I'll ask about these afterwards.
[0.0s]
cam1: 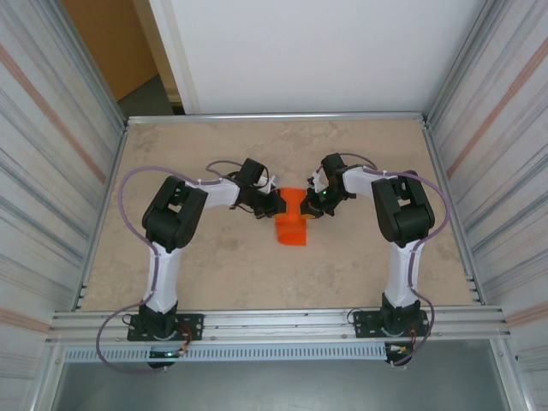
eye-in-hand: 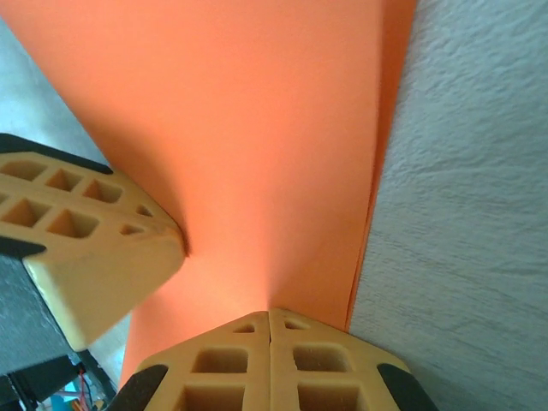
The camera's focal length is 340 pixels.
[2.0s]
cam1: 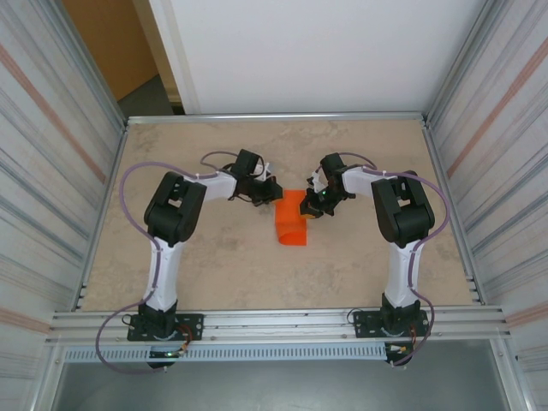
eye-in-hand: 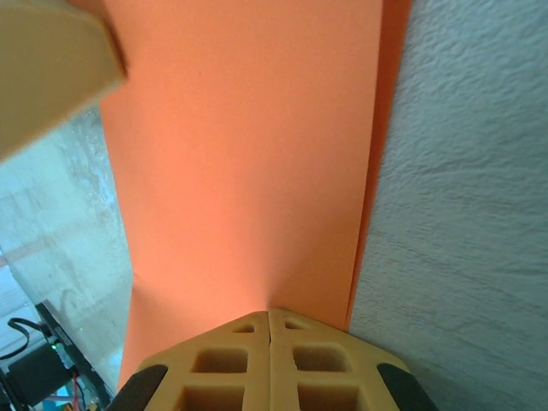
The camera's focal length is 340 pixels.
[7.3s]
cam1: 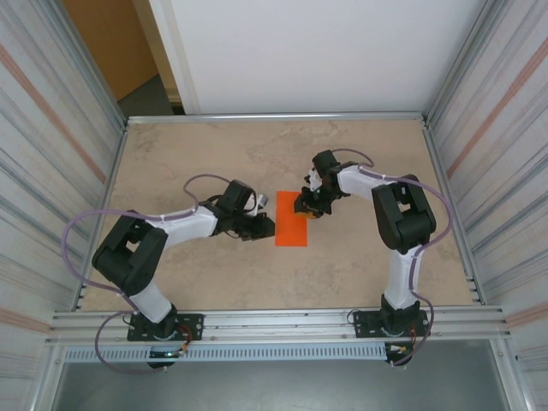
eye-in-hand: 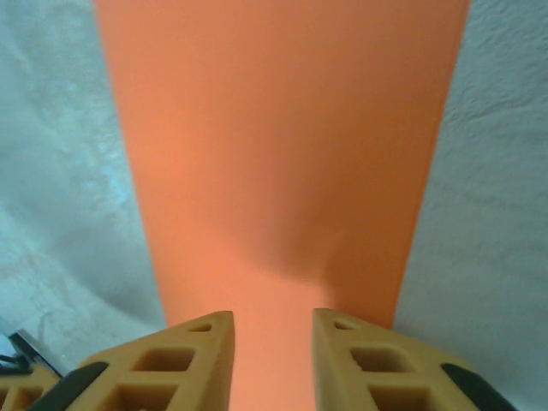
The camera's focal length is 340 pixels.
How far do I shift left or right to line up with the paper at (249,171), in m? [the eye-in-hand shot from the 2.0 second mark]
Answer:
left: 0.006 m
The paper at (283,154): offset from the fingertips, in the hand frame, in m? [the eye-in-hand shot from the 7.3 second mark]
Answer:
right: 0.002 m, up: 0.046 m and forward: 0.012 m
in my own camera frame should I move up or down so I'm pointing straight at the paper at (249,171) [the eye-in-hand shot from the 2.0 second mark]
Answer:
up
